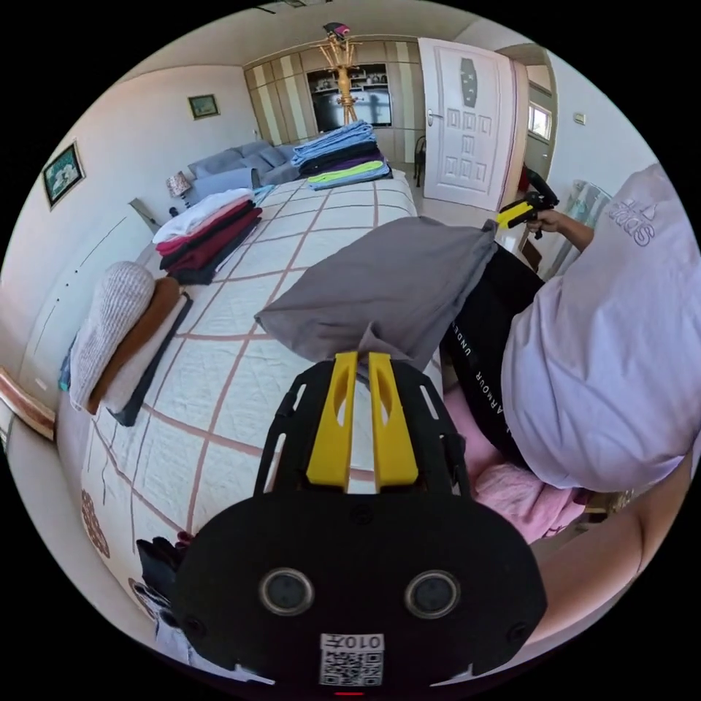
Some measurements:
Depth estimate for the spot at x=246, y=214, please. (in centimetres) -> 52.6 centimetres
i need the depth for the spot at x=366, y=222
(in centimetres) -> 51.1 centimetres
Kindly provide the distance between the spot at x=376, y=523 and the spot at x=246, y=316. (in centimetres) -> 42.1 centimetres
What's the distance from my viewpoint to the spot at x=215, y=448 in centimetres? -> 25.6 centimetres
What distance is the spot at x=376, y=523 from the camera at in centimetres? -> 4.4 centimetres
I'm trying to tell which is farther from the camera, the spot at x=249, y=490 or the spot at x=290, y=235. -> the spot at x=290, y=235
